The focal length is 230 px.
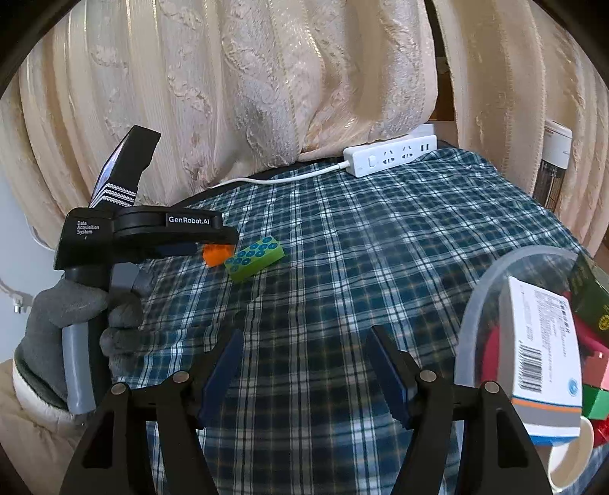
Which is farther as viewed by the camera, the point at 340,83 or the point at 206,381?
the point at 340,83

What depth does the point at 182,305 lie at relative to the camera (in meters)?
0.226

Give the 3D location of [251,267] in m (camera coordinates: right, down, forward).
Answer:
(-0.055, 0.000, 0.230)

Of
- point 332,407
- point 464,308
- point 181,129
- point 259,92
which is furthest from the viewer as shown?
point 181,129

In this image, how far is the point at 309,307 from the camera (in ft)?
0.619

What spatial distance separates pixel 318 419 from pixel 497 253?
8.40 inches

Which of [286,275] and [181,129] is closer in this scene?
[286,275]

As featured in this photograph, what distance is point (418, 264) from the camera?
7.51 inches

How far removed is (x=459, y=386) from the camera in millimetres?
68

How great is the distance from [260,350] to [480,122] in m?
0.586

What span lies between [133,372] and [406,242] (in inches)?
12.01

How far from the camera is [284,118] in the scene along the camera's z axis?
1.034ft

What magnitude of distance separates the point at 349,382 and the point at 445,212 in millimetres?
215

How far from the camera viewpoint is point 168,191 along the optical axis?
0.449m

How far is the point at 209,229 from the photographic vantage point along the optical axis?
164 mm

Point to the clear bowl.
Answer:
(480, 305)

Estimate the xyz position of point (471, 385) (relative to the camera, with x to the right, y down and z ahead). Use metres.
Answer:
(0.084, 0.059, 0.085)

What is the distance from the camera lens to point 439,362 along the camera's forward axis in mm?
129
